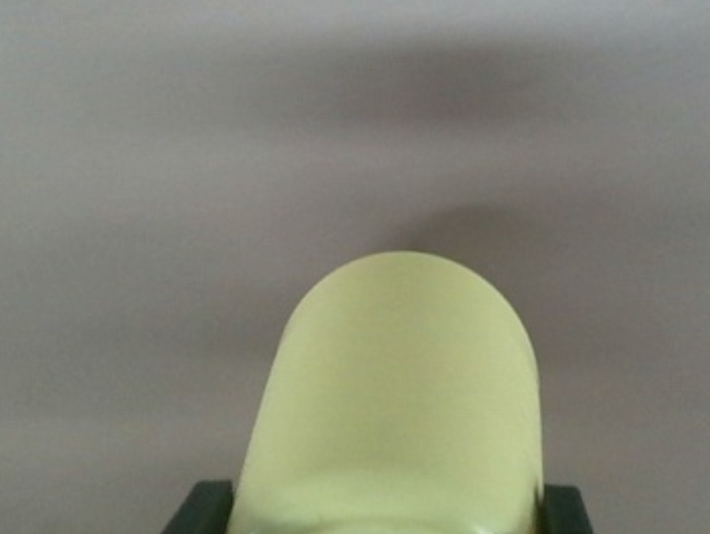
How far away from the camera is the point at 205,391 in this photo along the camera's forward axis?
31.7cm

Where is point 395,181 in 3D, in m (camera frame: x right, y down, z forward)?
(0.015, -0.031, 0.279)

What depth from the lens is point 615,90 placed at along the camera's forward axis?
0.846 feet

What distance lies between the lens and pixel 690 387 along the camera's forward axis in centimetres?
28.7

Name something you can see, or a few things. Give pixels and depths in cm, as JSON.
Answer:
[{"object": "yellow cup", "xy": [393, 508], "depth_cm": 12.6}]

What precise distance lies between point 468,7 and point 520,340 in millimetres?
125

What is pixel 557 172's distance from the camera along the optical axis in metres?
0.270

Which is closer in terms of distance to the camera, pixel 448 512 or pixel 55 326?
pixel 448 512

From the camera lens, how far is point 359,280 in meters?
0.195

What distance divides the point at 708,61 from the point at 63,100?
0.741 ft

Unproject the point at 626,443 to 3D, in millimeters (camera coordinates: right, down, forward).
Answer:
(106, 69, 298)

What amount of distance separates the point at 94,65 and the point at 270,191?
75mm

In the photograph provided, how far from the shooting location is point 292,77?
27.4 cm

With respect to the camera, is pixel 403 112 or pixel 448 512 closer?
pixel 448 512

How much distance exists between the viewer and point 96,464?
1.099 ft

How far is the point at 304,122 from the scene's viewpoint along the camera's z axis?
278 mm

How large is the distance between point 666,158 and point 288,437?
0.180 metres

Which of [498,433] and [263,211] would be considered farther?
[263,211]
